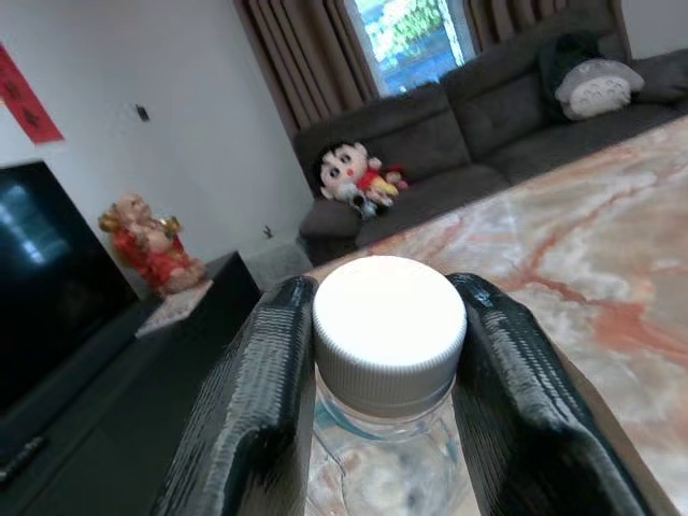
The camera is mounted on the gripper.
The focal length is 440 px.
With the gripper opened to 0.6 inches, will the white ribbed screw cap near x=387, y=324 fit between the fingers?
no

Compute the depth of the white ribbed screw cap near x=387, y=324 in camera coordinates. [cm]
It's 8.1 centimetres away.

